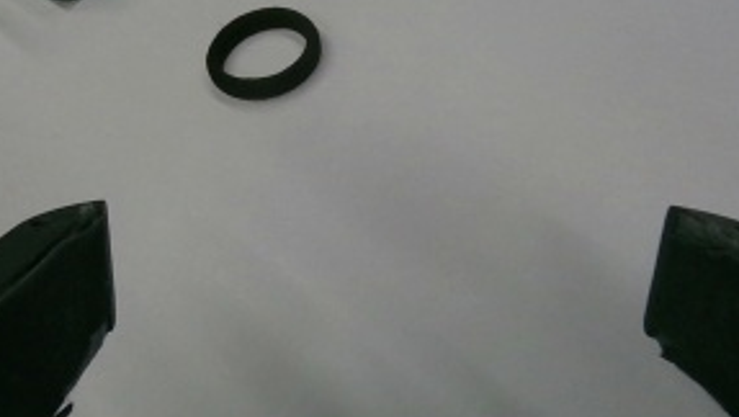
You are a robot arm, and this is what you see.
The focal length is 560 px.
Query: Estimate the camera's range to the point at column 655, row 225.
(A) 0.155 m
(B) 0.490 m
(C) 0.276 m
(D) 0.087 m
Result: A
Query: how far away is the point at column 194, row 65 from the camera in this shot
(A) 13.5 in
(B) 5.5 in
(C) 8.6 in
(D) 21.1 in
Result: C
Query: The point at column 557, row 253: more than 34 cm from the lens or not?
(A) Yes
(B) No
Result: B
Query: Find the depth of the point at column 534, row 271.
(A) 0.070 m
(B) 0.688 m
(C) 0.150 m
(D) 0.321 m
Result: C
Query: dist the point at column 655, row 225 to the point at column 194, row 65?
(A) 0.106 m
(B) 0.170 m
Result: B
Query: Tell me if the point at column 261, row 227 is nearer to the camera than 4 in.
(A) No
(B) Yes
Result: A
